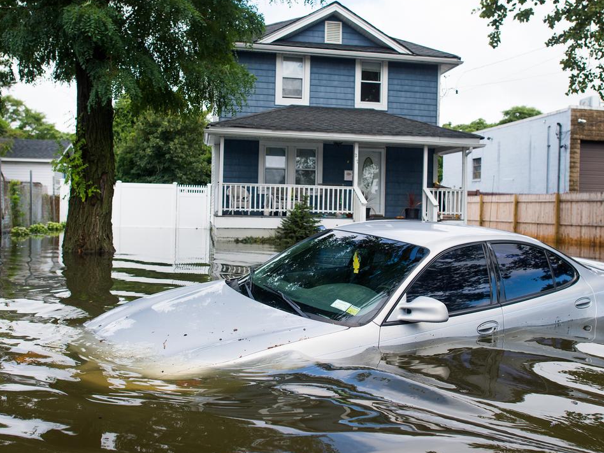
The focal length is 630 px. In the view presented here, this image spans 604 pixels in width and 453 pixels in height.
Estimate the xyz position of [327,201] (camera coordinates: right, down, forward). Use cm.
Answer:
(78, -79, 1955)

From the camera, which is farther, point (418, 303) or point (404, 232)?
point (404, 232)

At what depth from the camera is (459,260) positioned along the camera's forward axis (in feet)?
16.1

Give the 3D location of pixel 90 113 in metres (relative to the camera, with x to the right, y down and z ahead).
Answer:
(-3.93, -2.10, 11.73)

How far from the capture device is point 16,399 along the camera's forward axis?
3644 mm

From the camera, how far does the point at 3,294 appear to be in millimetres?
7894

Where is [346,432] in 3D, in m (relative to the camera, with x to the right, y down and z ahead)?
(0.23, 1.06, 3.26)

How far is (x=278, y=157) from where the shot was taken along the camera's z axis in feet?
67.8

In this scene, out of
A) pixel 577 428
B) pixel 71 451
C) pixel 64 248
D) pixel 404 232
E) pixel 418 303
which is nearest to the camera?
pixel 71 451

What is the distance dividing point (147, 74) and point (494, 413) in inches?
352

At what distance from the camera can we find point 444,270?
477 centimetres

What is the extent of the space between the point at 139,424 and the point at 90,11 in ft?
26.6

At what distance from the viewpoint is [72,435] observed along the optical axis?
3.11m

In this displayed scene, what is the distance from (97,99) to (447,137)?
38.0 feet

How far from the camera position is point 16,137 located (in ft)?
174

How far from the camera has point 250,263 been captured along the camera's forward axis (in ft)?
41.9

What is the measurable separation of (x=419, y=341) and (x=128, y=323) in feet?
6.91

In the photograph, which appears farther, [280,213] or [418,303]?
[280,213]

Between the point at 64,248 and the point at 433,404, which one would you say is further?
the point at 64,248

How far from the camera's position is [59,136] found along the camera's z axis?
2359 inches

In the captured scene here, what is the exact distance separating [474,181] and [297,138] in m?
20.1

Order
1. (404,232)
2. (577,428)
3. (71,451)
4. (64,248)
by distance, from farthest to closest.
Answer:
(64,248) > (404,232) > (577,428) > (71,451)

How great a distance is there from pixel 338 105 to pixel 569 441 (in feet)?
62.1
